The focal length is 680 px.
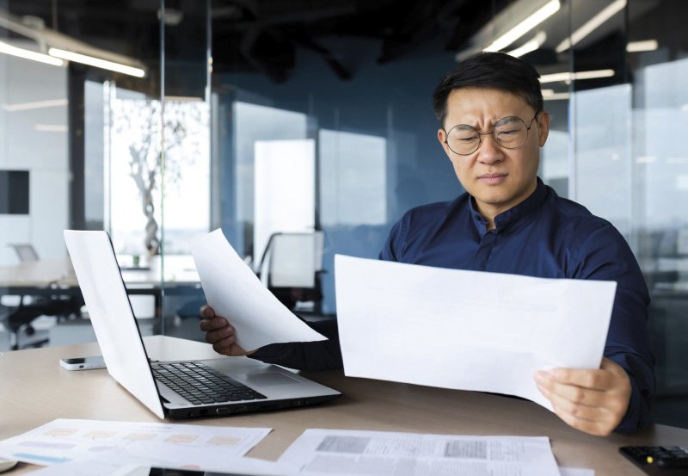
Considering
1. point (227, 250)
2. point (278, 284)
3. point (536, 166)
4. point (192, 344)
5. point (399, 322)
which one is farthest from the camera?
point (278, 284)

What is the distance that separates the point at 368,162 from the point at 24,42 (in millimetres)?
2372

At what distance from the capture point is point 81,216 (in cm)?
442

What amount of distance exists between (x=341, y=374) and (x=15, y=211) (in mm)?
3577

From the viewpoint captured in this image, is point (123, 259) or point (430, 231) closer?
point (430, 231)

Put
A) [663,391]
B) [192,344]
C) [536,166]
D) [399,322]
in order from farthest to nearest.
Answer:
[663,391] > [192,344] > [536,166] > [399,322]

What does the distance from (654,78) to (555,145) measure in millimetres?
671

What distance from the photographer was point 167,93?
448 centimetres

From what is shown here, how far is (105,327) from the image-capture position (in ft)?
4.30

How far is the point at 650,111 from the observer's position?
13.0ft

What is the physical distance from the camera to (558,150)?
4238 millimetres

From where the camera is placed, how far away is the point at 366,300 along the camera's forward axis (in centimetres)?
104

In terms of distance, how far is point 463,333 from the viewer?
3.25 ft

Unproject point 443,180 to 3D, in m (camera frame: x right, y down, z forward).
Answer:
(0.66, -0.38, 4.46)

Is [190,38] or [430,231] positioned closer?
[430,231]

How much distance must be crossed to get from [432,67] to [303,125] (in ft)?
3.10

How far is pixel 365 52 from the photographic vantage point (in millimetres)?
4562

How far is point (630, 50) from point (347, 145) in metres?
1.84

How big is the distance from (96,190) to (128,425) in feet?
11.9

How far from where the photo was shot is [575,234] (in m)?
1.56

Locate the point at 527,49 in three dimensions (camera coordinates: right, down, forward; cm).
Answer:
(117, -120, 430)

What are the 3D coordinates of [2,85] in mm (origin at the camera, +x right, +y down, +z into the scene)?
(-2184, -972, 4316)

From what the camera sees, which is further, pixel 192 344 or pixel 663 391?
pixel 663 391
